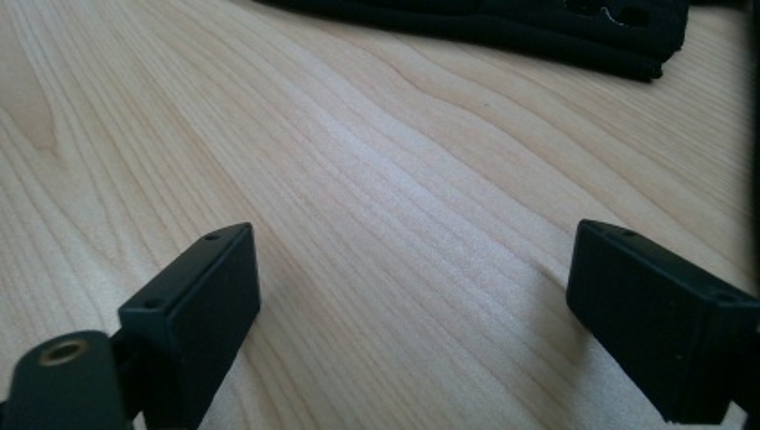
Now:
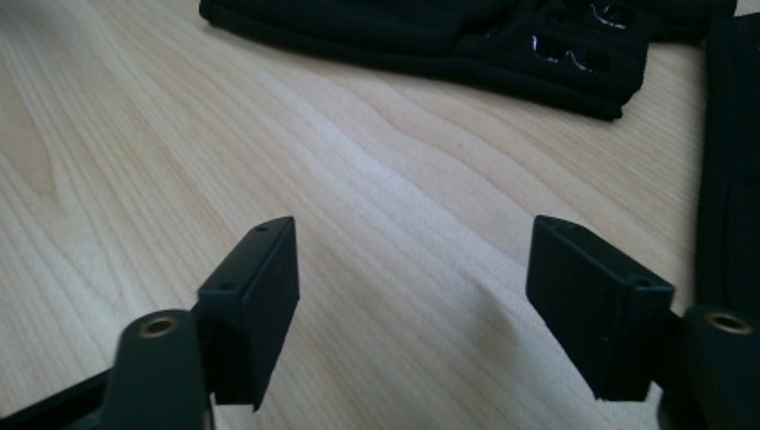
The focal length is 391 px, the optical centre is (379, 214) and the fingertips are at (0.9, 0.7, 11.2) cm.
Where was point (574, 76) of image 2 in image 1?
[609, 32]
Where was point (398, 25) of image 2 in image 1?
out of view
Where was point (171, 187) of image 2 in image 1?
[177, 143]
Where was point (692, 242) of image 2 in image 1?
[748, 206]
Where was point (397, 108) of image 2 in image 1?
[417, 68]
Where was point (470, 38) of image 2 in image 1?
out of view
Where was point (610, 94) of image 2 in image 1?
[649, 50]
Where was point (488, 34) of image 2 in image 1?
out of view
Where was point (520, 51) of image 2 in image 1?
[549, 7]
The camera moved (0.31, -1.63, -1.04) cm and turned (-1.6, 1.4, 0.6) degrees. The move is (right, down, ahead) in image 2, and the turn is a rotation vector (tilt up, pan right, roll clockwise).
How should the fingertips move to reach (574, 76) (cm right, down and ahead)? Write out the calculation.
In image 1: (609, 32)
Lens distortion: small
Corrected for the turn = (609, 32) rotated by (1.6, -1.4, -0.6) degrees = (597, 19)
Shift in y = 19 − 76 = -57 px
Pixels from centre = 19 − 214 = -195 px
Depth = (focal length × move down − pixels from centre × move ahead) ÷ shift = (391 × (-1.63) − (-195) × (-1.04)) ÷ (-57) = (-637.33 − 202.8) ÷ (-57) = -840.13 ÷ (-57) = 14.7 cm
Right of the camera = (x − centre x) × depth ÷ focal length = (574 − 379) × 14.7 ÷ 391 = 7.3 cm
Down from the camera = (y − centre y) × depth ÷ focal length = (76 − 214) × 14.7 ÷ 391 = -5.2 cm
From the fingertips = (right, down, depth) − fingertips = (7.3, -5.2, 14.7) − (0.9, 0.7, 11.2) = (6.4, -5.9, 3.5) cm
If I closed now, would that point be between the fingertips? no
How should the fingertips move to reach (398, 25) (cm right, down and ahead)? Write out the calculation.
In image 1: out of view, so can't triangulate
Estimated depth ≈ 15.5 cm
Right of the camera = (x − centre x) × depth ÷ focal length = (398 − 379) × 15.5 ÷ 391 = 0.8 cm
Down from the camera = (y − centre y) × depth ÷ focal length = (25 − 214) × 15.5 ÷ 391 = -7.5 cm
From the fingertips = (right, down, depth) − fingertips = (0.8, -7.5, 15.5) − (0.9, 0.7, 11.2) = (-0.1, -8.2, 4.3) cm
If I closed now, would that point be between the fingertips? no
